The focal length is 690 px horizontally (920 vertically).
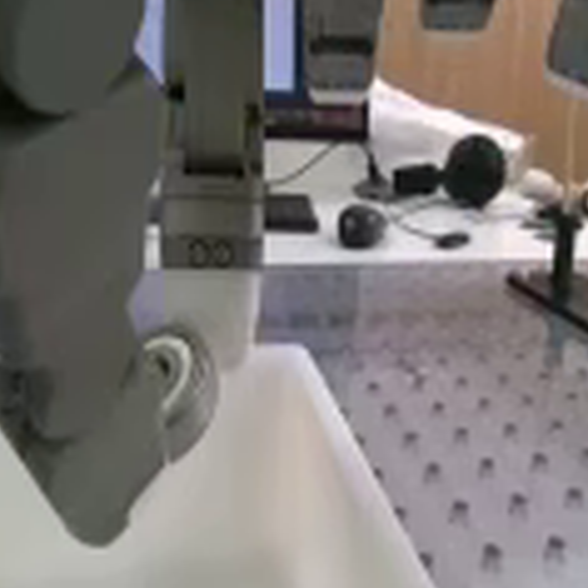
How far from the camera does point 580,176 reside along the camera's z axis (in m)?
3.109

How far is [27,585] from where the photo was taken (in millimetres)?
202

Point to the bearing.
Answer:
(186,386)

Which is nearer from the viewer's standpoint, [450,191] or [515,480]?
[515,480]

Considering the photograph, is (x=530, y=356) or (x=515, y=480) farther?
(x=530, y=356)

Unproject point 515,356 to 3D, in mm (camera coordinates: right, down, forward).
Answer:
(129, 27, 395)

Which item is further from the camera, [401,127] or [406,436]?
[401,127]

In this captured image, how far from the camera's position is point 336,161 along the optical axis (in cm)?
137.5

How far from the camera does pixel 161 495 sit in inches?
8.21

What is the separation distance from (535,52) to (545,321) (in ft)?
9.047

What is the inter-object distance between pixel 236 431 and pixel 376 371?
17.1 centimetres

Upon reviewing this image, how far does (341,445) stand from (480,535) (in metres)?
0.104

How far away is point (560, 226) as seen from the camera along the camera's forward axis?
50.8cm

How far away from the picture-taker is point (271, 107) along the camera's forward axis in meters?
1.150

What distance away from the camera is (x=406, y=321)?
43.8 cm

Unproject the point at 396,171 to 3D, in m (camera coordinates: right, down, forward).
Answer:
(0.188, -0.170, 1.247)

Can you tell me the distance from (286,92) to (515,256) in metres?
0.449

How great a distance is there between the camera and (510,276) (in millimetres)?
530
